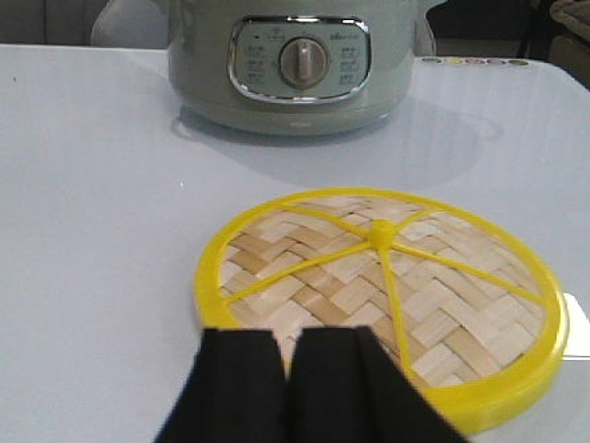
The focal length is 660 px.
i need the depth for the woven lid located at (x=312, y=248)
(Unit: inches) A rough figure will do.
16 in

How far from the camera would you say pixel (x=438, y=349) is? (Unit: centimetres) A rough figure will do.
34 cm

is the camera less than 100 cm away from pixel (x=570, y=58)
nope

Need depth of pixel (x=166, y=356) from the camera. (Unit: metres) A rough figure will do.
0.36 m

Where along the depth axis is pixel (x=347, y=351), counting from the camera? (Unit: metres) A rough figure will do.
0.11 m

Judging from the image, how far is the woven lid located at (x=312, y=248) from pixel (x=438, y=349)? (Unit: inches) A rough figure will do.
4 in

